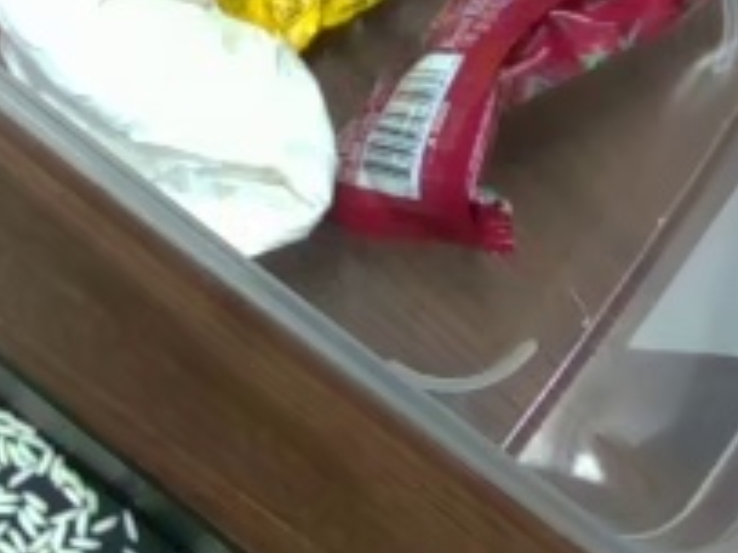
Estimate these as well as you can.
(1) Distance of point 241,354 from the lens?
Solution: Somewhere near 277 millimeters.
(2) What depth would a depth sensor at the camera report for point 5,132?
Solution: About 270 millimeters.
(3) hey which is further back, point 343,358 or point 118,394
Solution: Point 118,394 is deeper.
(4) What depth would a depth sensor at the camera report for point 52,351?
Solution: Roughly 268 millimeters.
